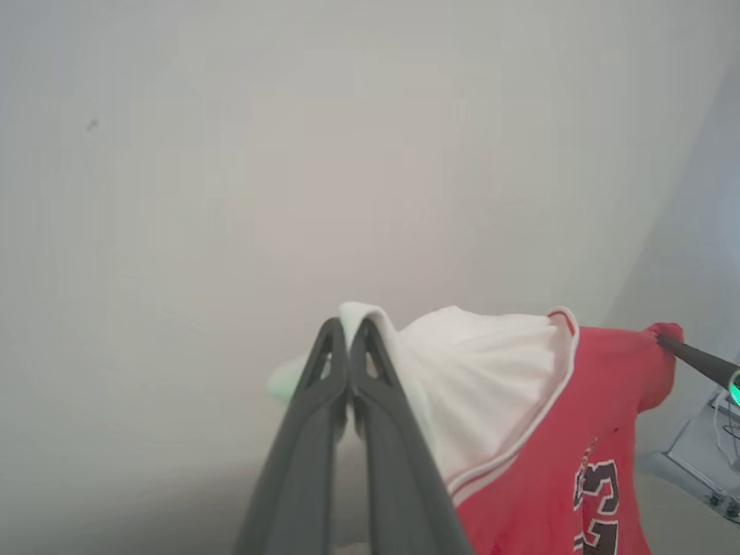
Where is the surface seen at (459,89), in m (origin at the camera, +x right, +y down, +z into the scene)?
(0.089, -0.187, 0.370)

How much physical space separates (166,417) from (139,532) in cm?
16.3

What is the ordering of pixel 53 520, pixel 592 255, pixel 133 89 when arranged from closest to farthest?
pixel 133 89
pixel 53 520
pixel 592 255

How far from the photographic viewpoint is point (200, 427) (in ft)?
1.315

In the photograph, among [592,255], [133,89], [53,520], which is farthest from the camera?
[592,255]

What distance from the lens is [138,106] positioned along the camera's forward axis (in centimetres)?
27.4

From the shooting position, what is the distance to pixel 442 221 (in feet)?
1.355

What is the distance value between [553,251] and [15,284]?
0.570 m

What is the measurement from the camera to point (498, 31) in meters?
0.367

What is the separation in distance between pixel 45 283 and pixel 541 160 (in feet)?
1.671

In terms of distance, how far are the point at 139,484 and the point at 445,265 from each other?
41.6cm

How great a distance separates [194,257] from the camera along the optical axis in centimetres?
33.1

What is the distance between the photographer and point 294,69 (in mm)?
308

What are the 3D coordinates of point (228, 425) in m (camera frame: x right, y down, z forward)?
(-0.155, 0.162, 0.412)

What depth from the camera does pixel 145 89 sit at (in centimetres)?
27.2

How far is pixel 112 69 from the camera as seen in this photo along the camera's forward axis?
0.853ft

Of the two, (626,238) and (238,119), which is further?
(626,238)

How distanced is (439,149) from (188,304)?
0.290 m

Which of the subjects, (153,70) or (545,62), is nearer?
(153,70)

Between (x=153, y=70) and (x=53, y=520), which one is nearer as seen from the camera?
(x=153, y=70)

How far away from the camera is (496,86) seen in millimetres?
385

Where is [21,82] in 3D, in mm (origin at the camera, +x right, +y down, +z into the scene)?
(-247, -138, 242)

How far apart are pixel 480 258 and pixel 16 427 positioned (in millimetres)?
508
